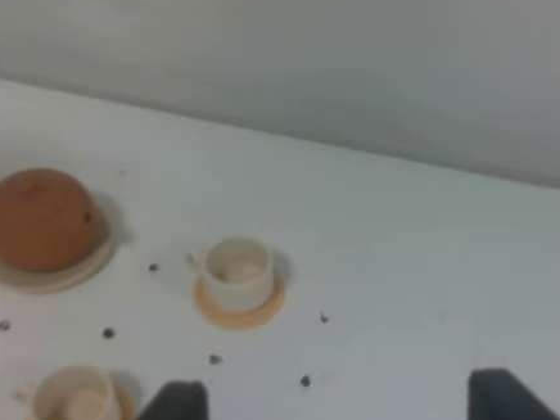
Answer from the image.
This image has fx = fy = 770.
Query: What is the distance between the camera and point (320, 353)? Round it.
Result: Roughly 58cm.
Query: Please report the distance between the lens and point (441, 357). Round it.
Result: Roughly 58cm.
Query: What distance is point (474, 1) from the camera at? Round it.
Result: Roughly 65cm.
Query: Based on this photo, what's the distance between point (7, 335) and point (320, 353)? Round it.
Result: Roughly 24cm.
